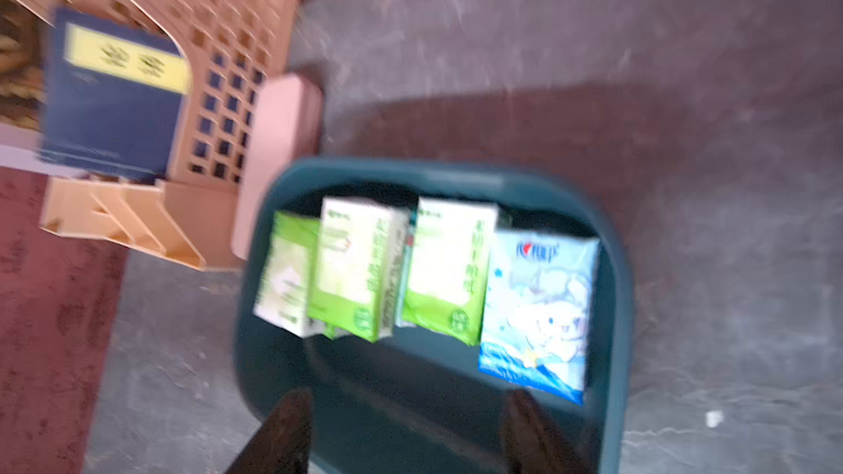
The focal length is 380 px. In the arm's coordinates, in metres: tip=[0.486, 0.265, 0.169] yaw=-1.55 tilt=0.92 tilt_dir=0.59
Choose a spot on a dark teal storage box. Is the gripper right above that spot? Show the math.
Dark teal storage box: pixel (405, 400)
Spot straight below the gripper: (540, 365)
Error right in the image ~ -0.100 m
Error up in the image ~ -0.030 m
Image right, in the arm's axes = (cos(yaw), sin(yaw)) = (cos(-1.55), sin(-1.55)) = (0.021, -1.000)
Image up, in the arm's axes = (-sin(yaw), cos(yaw)) = (1.000, 0.021)
Move = error right * image right + error up * image up = -0.100 * (0.021, -1.000) + (-0.030) * (1.000, 0.021) = (-0.032, 0.099) m
Target = tip + move = (0.486, 0.265) + (-0.032, 0.099) = (0.454, 0.364) m
Length of the move = sqrt((-0.032)**2 + 0.099**2) = 0.104 m
Lined up (within 0.02 m)? 0.104 >= 0.02, so no
